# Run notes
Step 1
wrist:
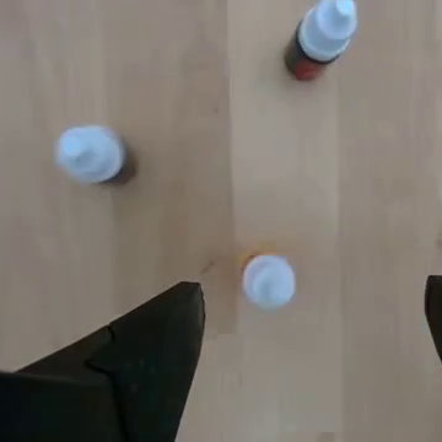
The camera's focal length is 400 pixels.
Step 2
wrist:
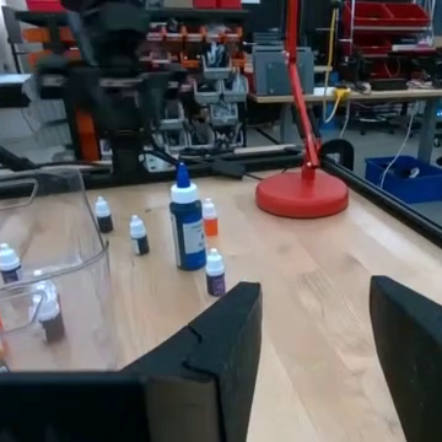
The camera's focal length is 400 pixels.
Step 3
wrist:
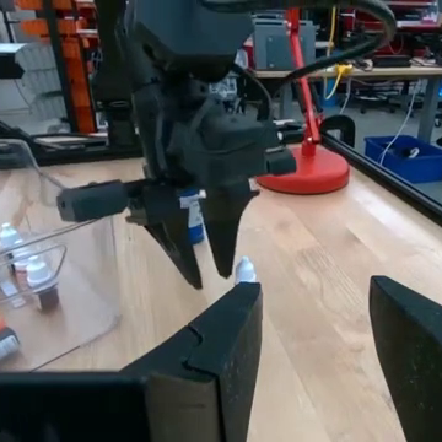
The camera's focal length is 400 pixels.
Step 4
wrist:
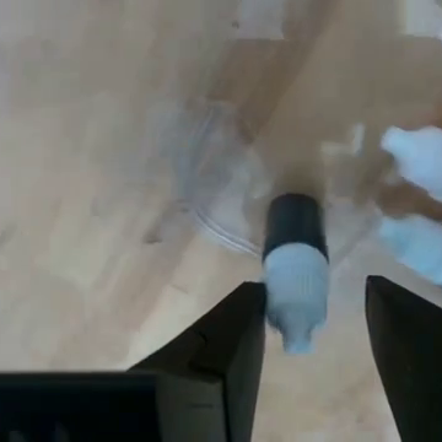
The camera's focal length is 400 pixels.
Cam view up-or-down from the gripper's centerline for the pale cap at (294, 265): up
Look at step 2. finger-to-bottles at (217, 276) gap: 306 millimeters
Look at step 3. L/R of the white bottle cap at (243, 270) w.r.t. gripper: left
